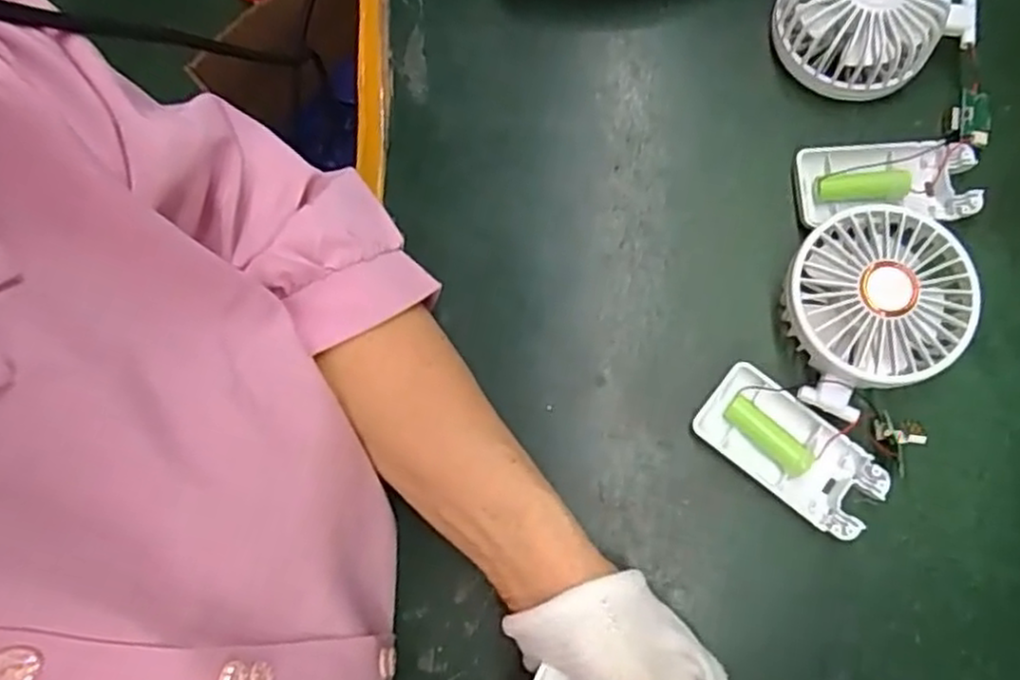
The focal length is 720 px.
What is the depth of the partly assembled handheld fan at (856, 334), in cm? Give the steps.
Opposite edges: (937, 221), (768, 492)
Physical size ≈ 15.8 cm
Apparent size = √((937 - 768)² + (492 - 221)²) = 319 px
Distance from the camera = focal length × physical size / apparent size = 720 × 15.8 / 319 = 35.7 cm
